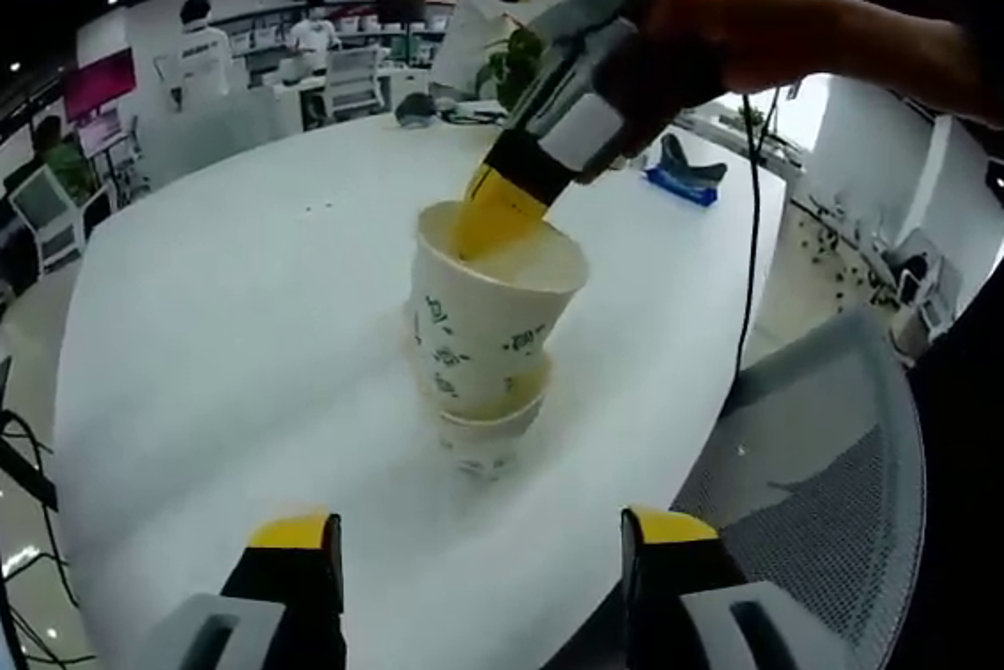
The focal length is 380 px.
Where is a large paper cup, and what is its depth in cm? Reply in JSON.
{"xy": [487, 314], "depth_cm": 13.9}
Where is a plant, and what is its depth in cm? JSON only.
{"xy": [514, 66], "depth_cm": 65.5}
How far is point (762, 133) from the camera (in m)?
1.818
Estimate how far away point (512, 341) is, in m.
0.148
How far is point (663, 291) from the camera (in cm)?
43.4
